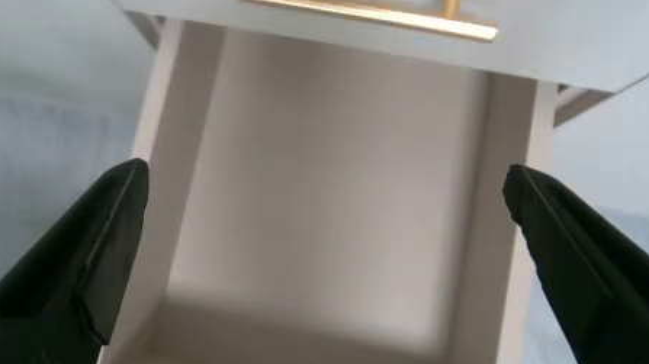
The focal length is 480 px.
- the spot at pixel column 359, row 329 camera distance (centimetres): 51.0
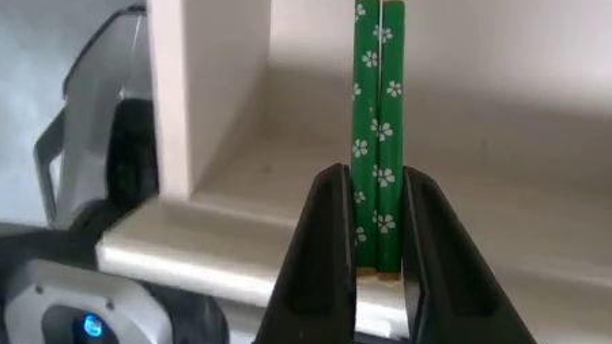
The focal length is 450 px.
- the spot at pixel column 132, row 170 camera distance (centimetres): 62.1
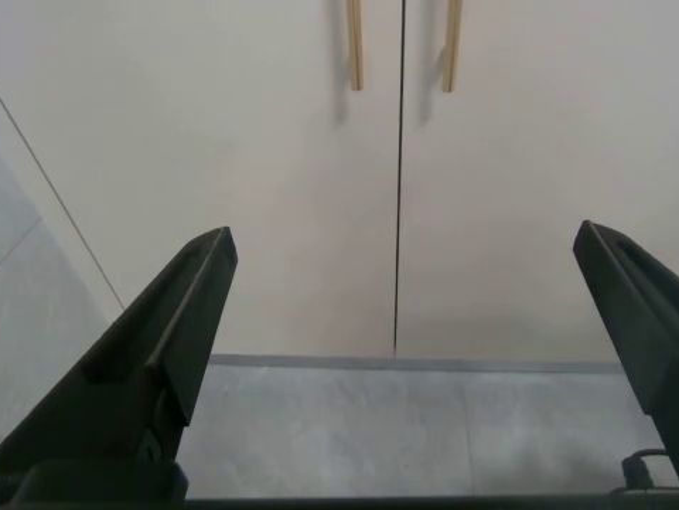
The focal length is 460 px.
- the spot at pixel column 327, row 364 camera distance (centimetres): 78.9
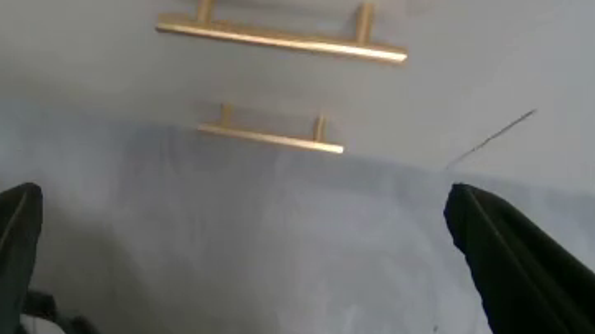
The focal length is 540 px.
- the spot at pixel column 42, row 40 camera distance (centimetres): 42.3
